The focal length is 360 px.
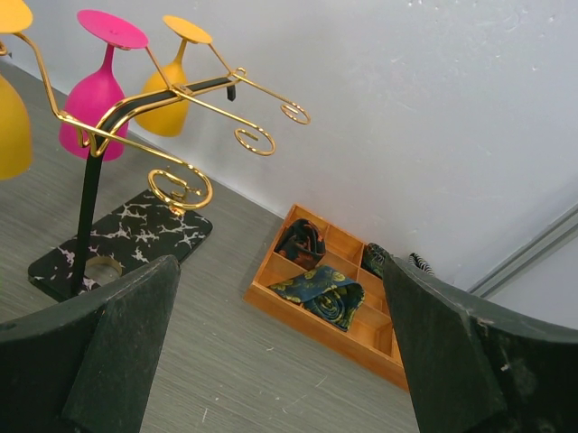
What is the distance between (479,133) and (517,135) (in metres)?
0.059

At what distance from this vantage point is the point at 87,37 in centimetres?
70.6

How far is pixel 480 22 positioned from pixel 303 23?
0.272 metres

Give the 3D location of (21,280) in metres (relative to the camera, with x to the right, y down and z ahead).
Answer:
(-0.340, 0.077, 0.454)

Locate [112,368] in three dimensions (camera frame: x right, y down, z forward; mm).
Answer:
(-46, 39, 94)

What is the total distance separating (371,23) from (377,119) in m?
0.157

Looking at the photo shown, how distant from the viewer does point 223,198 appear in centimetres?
74.4

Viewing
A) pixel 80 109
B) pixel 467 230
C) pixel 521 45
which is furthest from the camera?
pixel 467 230

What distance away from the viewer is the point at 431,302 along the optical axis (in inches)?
3.96

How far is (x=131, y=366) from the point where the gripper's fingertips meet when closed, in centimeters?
6.7

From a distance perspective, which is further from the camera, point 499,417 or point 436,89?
point 436,89

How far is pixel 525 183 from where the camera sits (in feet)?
2.080

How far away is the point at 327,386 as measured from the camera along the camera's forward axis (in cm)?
53.5

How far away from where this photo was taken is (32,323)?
0.250 ft

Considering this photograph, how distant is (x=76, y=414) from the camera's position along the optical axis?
0.078 metres

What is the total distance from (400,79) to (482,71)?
12.5 cm

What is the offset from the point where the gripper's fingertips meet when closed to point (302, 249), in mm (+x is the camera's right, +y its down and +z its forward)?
(33, 31, 459)

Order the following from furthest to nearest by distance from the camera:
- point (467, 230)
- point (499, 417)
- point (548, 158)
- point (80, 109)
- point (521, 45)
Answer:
point (467, 230) > point (548, 158) > point (521, 45) > point (80, 109) > point (499, 417)

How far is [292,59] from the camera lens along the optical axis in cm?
63.0

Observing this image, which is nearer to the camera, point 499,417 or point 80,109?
point 499,417

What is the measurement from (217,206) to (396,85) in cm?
40.3

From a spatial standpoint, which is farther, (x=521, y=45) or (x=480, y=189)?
(x=480, y=189)

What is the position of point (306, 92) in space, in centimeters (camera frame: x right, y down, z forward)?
(4.1, -23.7, 65.3)

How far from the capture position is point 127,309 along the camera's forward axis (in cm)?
10.2

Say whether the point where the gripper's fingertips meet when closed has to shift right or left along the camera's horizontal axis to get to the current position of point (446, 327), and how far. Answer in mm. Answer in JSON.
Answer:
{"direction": "right", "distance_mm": 44}

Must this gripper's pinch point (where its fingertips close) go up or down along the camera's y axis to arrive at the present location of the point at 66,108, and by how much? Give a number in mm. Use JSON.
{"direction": "up", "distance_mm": 162}

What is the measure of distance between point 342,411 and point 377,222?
0.384 m
